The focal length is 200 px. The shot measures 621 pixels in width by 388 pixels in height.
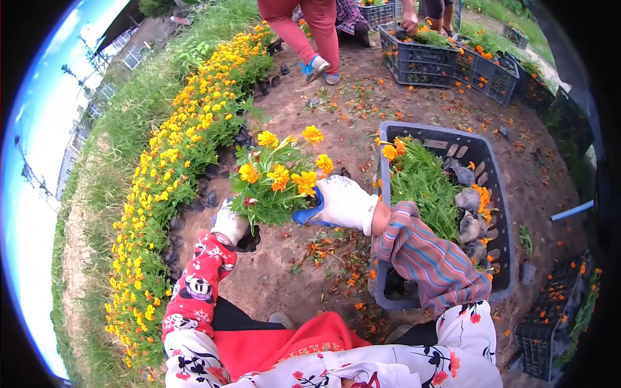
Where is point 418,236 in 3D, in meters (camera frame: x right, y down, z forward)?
(0.155, 0.043, 0.243)

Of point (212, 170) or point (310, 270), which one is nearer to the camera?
point (310, 270)

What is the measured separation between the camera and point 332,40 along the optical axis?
0.796 m

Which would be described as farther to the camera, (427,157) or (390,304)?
(427,157)

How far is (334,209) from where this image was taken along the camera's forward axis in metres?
0.280

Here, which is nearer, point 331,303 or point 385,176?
point 385,176

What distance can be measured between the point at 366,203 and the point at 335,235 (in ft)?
1.388

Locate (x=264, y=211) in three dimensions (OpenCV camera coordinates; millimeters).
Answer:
(-70, 9, 325)

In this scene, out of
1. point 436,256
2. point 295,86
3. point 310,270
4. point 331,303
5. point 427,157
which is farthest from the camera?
point 295,86

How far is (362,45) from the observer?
1165 millimetres

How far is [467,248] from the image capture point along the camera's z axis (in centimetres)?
35.5

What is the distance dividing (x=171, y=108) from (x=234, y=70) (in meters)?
0.672

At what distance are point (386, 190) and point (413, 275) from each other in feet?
0.648

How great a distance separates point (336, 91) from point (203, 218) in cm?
98.1

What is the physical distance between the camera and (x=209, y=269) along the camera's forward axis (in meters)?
0.318

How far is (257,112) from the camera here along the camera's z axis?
0.766m

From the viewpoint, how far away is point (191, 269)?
31.3cm

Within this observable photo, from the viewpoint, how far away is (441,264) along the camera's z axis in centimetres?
21.9

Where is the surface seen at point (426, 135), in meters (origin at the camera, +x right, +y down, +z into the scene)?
(0.333, -0.197, 0.456)

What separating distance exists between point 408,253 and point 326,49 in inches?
42.70

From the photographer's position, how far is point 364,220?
257 mm

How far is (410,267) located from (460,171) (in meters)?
0.355

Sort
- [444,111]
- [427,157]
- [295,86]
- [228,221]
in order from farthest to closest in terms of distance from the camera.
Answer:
1. [295,86]
2. [444,111]
3. [427,157]
4. [228,221]
